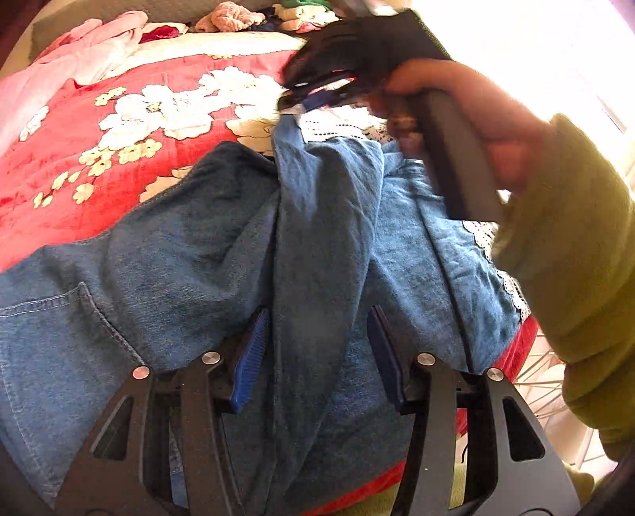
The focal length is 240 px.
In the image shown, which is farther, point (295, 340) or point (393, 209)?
point (393, 209)

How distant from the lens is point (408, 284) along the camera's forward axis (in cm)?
15.6

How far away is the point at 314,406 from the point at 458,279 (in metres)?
0.142

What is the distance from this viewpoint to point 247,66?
0.321m

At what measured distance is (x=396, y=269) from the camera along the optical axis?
160 millimetres

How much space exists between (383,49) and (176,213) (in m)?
0.152

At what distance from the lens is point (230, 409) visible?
0.062 m

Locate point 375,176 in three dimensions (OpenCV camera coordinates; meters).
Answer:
(0.044, -0.058, 0.176)

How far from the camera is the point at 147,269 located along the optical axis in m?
0.102

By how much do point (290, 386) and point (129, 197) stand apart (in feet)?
0.549

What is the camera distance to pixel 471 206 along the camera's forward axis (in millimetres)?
113

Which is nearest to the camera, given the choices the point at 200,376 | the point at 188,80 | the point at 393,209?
the point at 200,376

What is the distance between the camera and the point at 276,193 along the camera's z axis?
5.65 inches

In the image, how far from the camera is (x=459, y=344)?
0.458 feet

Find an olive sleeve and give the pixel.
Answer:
[576,258]

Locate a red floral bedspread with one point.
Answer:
[79, 167]

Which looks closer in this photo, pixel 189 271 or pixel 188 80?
pixel 189 271

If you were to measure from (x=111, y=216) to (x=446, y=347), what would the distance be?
9.67 inches

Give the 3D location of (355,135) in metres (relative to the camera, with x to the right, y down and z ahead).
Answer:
(0.047, -0.143, 0.272)
